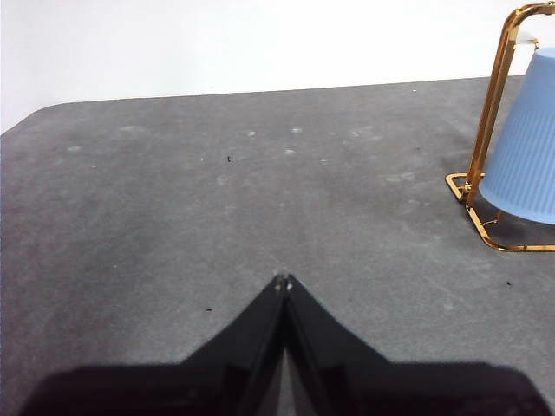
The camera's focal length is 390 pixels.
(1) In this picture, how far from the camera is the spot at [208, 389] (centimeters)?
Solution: about 5.3 cm
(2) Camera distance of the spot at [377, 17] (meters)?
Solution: about 0.649 m
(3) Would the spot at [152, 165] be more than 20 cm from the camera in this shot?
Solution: yes
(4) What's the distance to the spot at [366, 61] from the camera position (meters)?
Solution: about 0.686 m
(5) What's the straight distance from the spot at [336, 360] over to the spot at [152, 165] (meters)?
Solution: about 0.442 m
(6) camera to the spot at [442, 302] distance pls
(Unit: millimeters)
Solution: about 283 mm
